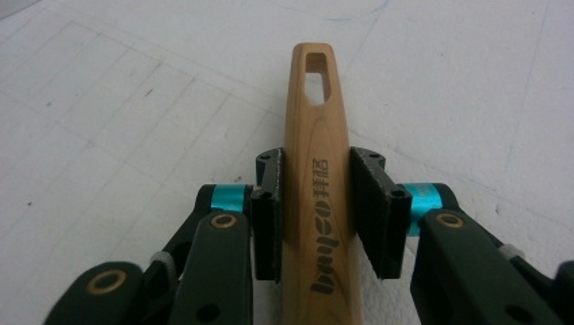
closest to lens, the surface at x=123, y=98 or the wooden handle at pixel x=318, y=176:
the wooden handle at pixel x=318, y=176
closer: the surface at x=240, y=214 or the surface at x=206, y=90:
the surface at x=240, y=214
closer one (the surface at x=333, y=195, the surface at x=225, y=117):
the surface at x=333, y=195
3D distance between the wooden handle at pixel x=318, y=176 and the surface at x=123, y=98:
0.098 m
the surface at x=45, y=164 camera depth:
0.117 m
